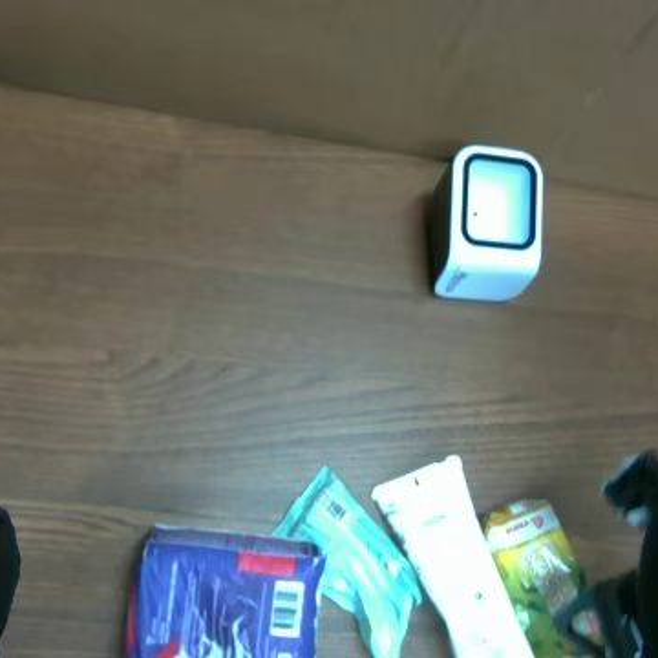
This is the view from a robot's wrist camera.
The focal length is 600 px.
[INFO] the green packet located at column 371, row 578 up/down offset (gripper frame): 283 mm down
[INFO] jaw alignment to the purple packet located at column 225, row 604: 59 mm to the left, then 251 mm down
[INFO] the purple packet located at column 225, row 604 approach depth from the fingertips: 191 mm
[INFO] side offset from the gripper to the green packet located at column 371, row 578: 39 mm to the right
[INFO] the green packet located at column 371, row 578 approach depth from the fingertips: 240 mm
